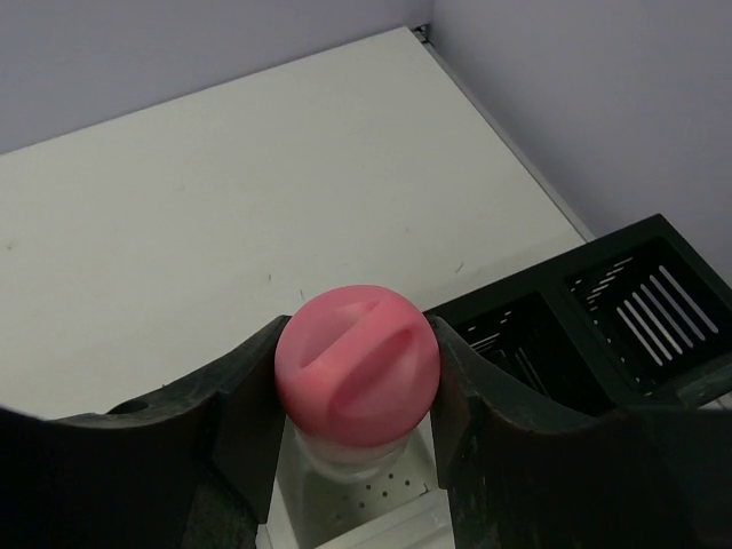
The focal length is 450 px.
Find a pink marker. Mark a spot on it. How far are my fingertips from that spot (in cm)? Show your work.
Where the fingertips would meet: at (358, 329), depth ≈ 14.9 cm
Pink marker: at (357, 357), depth ≈ 10.7 cm
Forward = object depth − fingertip depth = 10.7 − 14.9 = -4.2 cm
Right of the fingertips ≈ 0.1 cm
Down from the fingertips ≈ 0.1 cm
Straight-line distance = √(forward² + right² + down²) = √((-4.2)² + 0.1² + 0.1²) = 4.2 cm
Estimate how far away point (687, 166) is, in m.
0.349
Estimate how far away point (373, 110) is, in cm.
52.8
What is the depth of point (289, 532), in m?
0.206
